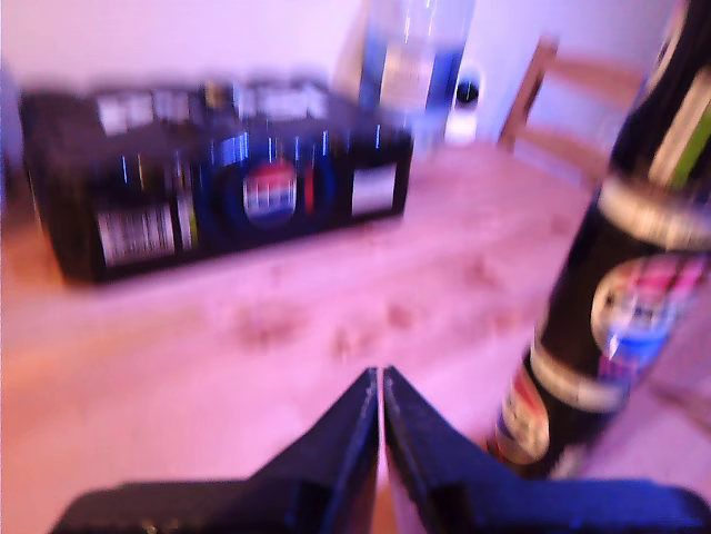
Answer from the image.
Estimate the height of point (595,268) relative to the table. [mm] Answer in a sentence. Its height is 191 mm.
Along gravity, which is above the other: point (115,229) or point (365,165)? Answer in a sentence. It's point (365,165).
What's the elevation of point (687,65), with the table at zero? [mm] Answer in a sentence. Its height is 286 mm.
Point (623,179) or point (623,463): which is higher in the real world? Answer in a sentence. It's point (623,179).
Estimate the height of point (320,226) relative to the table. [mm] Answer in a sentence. It's 23 mm up.
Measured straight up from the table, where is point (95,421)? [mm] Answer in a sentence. Its height is 0 mm.
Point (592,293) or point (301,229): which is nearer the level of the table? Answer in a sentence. It's point (301,229).
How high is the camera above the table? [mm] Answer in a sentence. It's 319 mm up.
